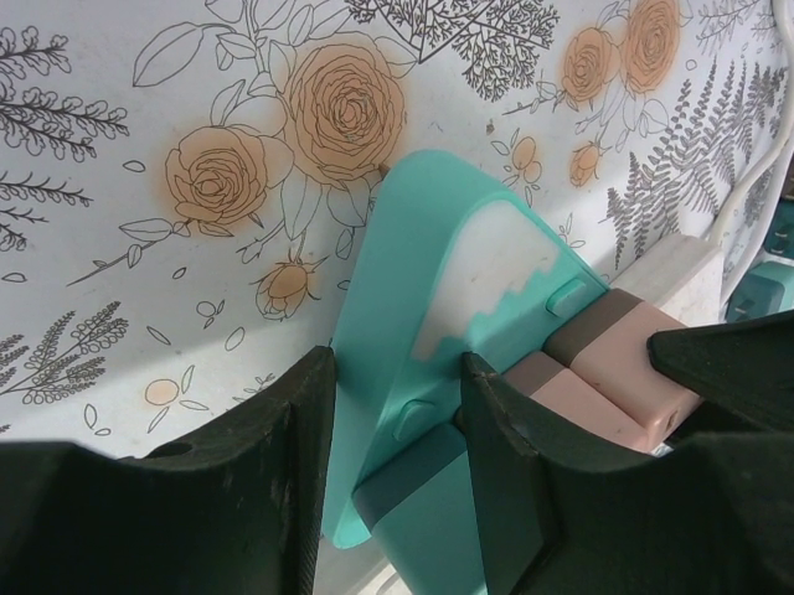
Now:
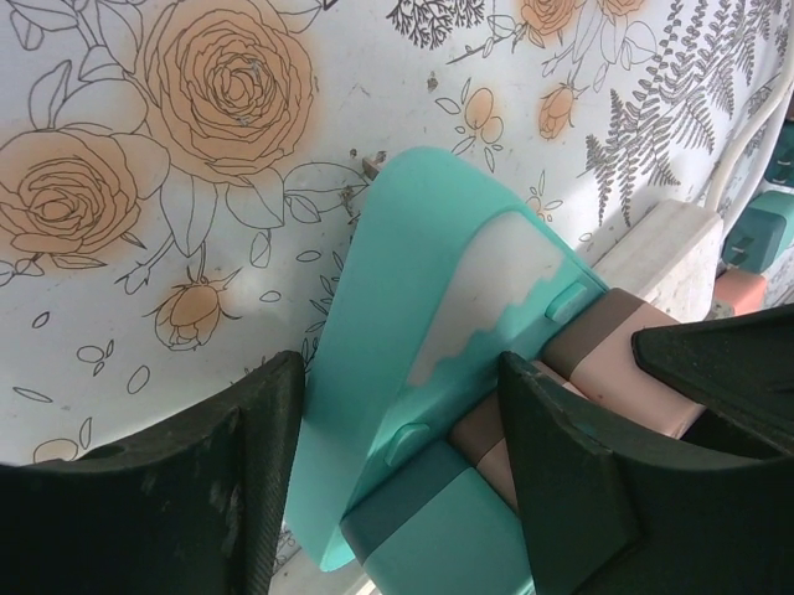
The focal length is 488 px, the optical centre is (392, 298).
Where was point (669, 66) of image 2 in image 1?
[679, 138]
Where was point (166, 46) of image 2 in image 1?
[308, 77]
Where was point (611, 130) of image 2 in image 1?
[628, 186]
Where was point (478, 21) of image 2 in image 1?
[529, 85]
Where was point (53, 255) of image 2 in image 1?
[200, 222]
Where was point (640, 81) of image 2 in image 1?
[655, 148]
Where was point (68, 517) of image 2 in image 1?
on the gripper
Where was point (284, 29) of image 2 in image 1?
[389, 74]
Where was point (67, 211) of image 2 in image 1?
[217, 189]
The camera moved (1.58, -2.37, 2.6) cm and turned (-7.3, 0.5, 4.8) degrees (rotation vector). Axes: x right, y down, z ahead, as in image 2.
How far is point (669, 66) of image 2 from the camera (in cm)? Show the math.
In image 1: (679, 138)
Lens distortion: small
Without the rotation = (679, 138) rotated by (7.3, -0.5, -4.8) degrees = (671, 42)
Shift in y = 42 - 66 = -24 px
Pixels from centre = 42 - 298 = -256 px
Depth = (focal length * move down - pixels from centre * move ahead) / shift = (488 * (-2.37) - (-256) * 2.6) / (-24) = (-1156.56 - (-665.6)) / (-24) = -490.96 / (-24) = 20.5 cm
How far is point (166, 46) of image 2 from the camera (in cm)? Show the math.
In image 1: (308, 77)
Lens distortion: small
Without the rotation = (308, 77) rotated by (7.3, -0.5, -4.8) degrees = (275, 5)
Shift in x = 275 - 166 = 109 px
Pixels from centre = 275 - 392 = -117 px
Depth = (focal length * move right - pixels from centre * move ahead) / shift = (488 * 1.58 - (-117) * 2.6) / 109 = (771.04 - (-304.2)) / 109 = 1075.24 / 109 = 9.9 cm
